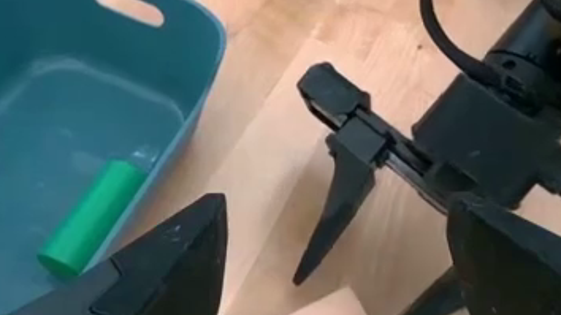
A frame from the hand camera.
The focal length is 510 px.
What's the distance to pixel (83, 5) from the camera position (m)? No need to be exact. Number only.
0.30
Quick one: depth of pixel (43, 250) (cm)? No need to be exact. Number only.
24
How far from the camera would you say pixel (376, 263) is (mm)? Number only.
296
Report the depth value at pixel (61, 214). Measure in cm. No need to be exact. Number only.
28
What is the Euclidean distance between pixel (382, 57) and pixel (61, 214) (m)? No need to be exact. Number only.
0.25
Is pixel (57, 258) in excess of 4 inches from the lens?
yes
